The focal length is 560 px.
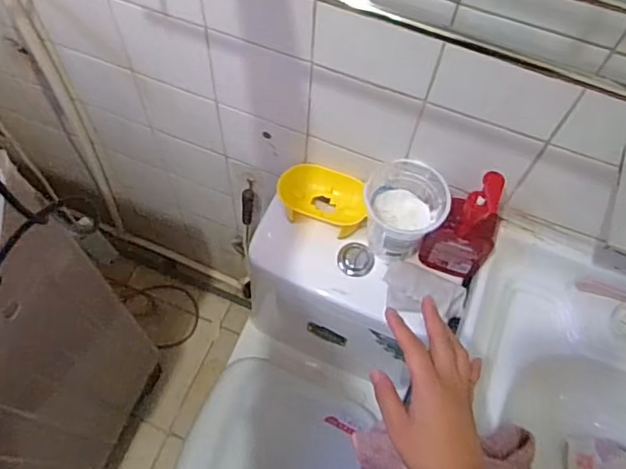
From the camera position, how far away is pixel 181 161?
1160 mm

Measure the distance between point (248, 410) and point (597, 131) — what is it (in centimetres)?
75.9

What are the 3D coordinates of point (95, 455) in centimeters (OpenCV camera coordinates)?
(-50.7, 51.1, 131.5)

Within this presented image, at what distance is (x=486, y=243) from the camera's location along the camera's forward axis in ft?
2.791

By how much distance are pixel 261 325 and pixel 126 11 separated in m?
0.700

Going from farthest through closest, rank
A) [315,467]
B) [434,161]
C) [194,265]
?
1. [194,265]
2. [315,467]
3. [434,161]

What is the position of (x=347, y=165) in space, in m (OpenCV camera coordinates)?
(0.053, -0.110, 0.879)

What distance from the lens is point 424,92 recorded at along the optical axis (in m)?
0.693

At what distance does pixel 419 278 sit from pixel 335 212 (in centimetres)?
17.1

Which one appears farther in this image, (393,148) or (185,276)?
(185,276)

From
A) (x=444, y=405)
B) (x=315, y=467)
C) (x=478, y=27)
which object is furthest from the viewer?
(x=315, y=467)

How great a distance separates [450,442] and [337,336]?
0.558m

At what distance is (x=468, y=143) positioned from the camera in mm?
742

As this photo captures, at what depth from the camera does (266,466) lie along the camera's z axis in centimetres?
105.4

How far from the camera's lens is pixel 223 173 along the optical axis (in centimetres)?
111.7

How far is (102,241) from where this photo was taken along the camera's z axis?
4.779 feet

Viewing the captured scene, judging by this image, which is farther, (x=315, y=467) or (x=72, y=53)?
(x=315, y=467)

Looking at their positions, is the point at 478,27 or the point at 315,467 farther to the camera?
the point at 315,467

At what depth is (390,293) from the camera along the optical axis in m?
0.888

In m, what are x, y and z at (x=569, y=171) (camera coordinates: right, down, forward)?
(0.344, -0.086, 0.759)

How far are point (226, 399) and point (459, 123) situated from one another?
26.70 inches

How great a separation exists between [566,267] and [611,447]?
294mm

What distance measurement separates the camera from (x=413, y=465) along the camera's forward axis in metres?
0.479
